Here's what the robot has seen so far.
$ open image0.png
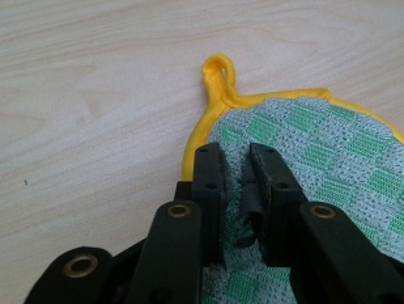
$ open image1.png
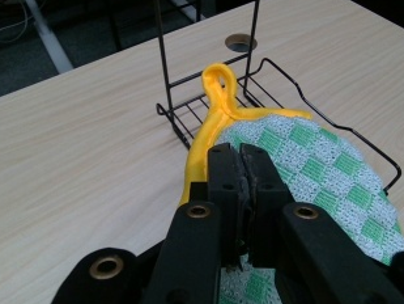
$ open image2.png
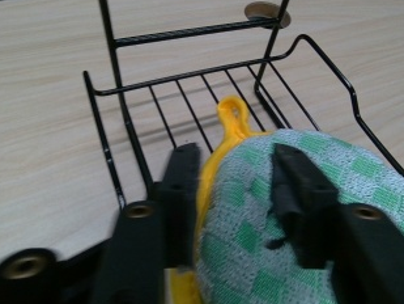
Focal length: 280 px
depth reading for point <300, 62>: 259 mm.
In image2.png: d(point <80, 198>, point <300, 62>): 216 mm.
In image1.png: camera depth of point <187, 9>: 1522 mm.
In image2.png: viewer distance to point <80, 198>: 170 mm.
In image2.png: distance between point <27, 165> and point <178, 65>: 136 mm.
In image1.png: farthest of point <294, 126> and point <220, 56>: Point <220, 56>.
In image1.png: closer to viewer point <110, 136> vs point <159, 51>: Point <110, 136>.
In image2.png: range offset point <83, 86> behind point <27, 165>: 39 mm.
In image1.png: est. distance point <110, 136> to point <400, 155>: 334 mm.
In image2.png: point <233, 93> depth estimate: 228 mm.
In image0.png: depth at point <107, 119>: 141 mm.
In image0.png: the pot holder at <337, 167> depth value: 104 mm.
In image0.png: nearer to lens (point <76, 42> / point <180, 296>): Point <180, 296>.
